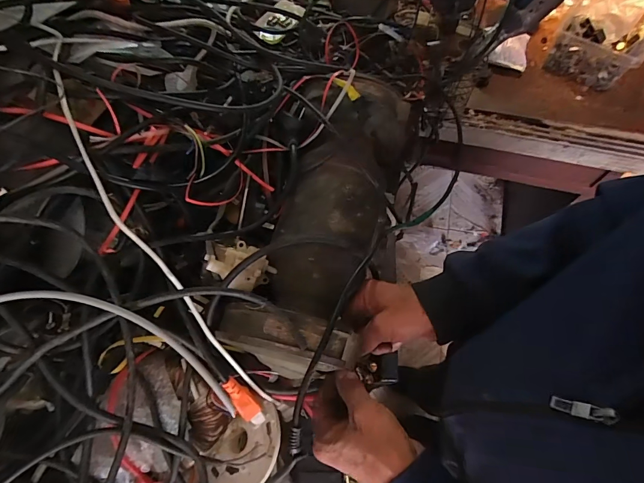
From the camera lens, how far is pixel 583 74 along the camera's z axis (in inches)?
31.30

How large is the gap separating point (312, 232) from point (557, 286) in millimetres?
231

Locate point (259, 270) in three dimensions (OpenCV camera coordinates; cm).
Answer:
(-6.8, 3.2, 40.0)

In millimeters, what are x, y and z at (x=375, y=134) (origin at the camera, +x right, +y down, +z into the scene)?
(73, -147, 506)

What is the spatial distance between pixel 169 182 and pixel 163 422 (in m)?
0.242

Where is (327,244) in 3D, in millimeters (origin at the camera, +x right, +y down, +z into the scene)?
(6, 3, 397)

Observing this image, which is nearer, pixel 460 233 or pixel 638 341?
pixel 638 341

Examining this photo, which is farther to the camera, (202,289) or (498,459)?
(202,289)

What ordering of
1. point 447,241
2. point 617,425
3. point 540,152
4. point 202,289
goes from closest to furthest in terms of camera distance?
point 617,425
point 202,289
point 540,152
point 447,241

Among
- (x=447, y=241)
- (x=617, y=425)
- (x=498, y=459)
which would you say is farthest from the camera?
(x=447, y=241)

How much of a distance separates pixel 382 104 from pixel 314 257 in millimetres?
218

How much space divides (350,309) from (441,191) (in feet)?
4.547

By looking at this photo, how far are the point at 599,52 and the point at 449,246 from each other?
875 millimetres

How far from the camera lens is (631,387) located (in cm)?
21.5

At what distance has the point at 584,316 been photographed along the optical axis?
258 millimetres

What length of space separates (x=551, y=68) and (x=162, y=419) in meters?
0.983

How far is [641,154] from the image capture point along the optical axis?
736 mm

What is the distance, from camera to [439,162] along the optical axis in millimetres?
952

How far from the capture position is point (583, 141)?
752mm

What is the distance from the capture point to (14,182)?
1.213 feet

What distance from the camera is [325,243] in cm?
39.6

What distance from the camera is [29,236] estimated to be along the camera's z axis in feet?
1.151

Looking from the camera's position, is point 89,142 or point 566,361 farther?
point 89,142
